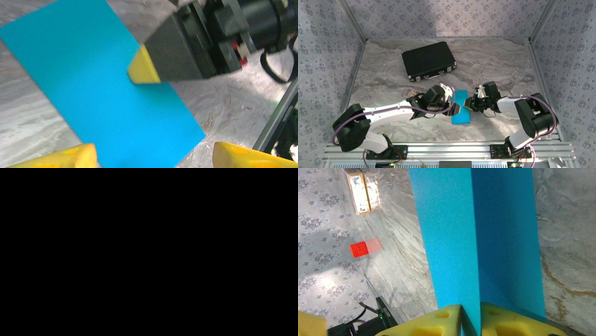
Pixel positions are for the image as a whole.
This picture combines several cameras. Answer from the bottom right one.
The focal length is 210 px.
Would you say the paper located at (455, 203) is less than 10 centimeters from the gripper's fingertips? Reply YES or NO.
YES
